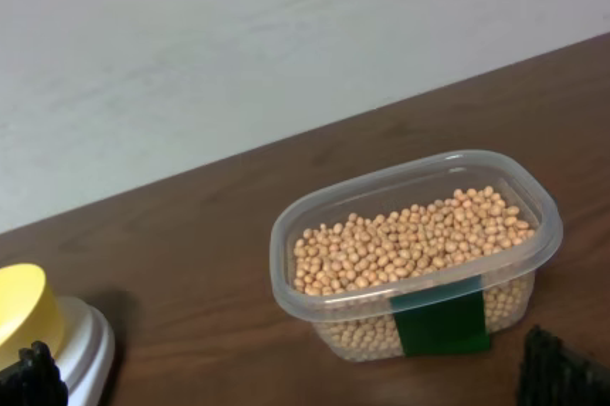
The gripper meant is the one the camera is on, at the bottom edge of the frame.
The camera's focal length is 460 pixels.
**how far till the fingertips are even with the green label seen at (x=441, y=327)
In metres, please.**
0.134 m

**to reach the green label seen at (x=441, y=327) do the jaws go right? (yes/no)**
Yes

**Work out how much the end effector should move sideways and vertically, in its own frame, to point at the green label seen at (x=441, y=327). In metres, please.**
0.087 m right, then 0.083 m down

